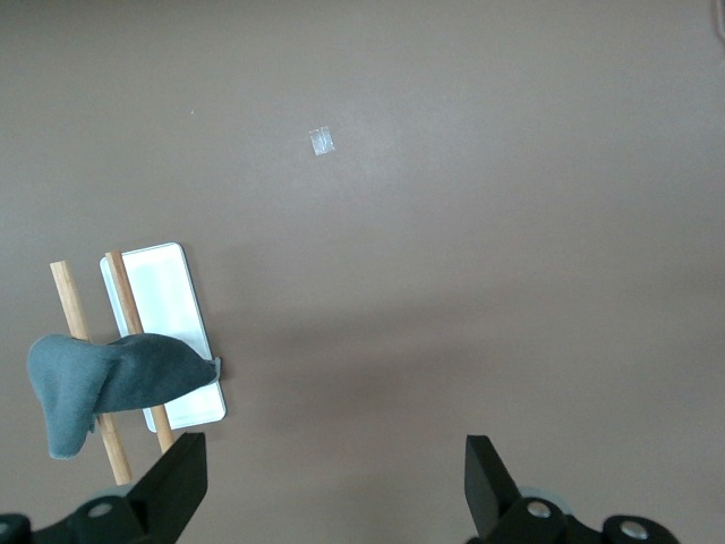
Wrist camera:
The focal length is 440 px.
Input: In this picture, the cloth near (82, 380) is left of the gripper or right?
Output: left
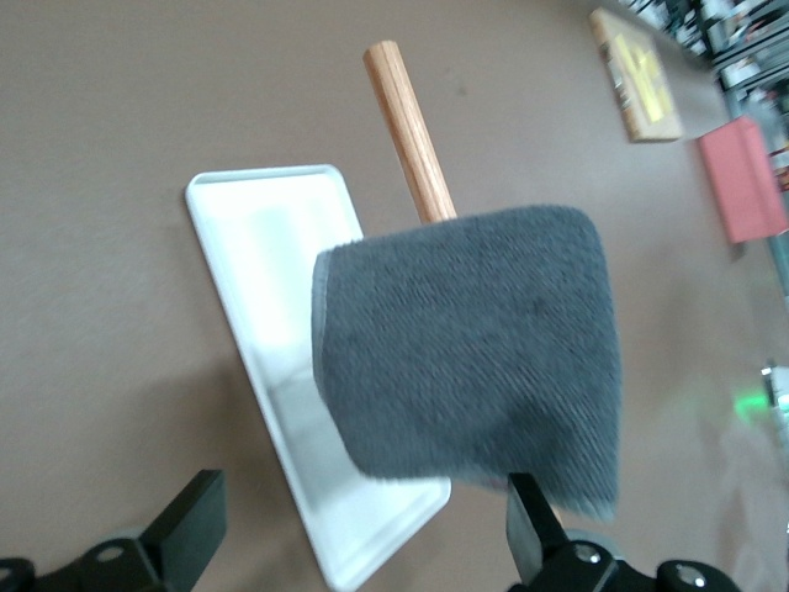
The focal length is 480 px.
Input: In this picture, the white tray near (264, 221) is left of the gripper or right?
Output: left
